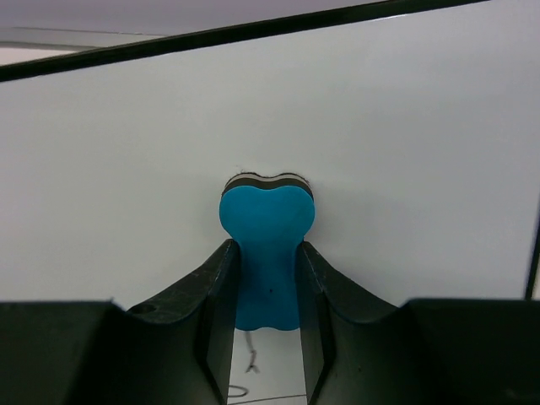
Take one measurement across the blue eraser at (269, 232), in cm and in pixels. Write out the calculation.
Physical size: about 7.1 cm
Endpoints: (263, 176), (280, 329)
Apparent size = sqrt((280 - 263)^2 + (329 - 176)^2) = 154 px
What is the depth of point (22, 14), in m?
0.403
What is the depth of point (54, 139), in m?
0.144
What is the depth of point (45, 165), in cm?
14.8
